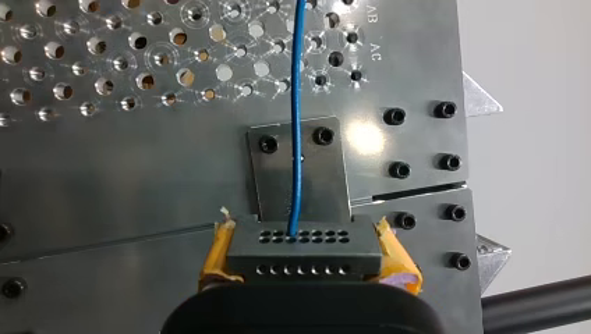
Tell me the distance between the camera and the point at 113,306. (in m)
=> 0.225m
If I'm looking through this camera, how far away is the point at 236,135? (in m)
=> 0.224m
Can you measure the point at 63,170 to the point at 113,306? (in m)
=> 0.076m
